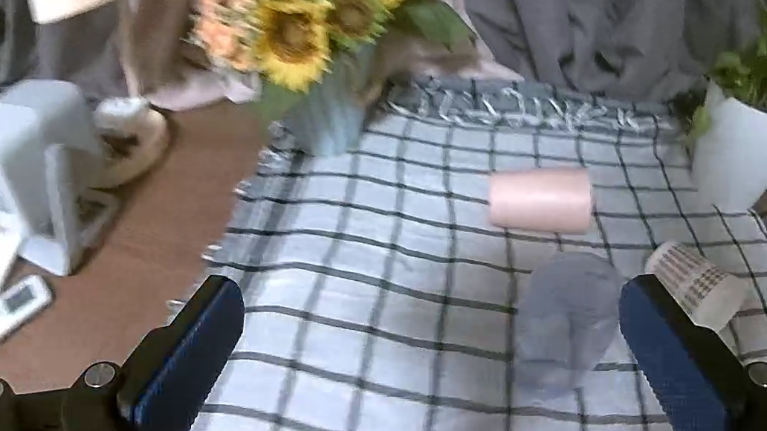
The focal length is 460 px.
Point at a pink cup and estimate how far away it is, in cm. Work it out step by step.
Position in the image: (539, 201)
Edges: (487, 198), (593, 202)
Size in pixels = sqrt((593 - 487)**2 + (202 - 198)**2) = 106 px
Actual size ~ 10.9 cm
Depth = focal length * actual size / size in pixels = 460 * 10.9 / 106 = 47.3 cm
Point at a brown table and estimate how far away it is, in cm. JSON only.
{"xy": [140, 240], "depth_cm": 45.0}
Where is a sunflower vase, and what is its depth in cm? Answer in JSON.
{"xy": [318, 62], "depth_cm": 42.4}
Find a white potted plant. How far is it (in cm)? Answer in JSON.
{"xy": [745, 136], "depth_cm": 44.7}
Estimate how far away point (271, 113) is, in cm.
48.2
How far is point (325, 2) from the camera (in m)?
0.403
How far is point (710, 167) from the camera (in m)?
0.515
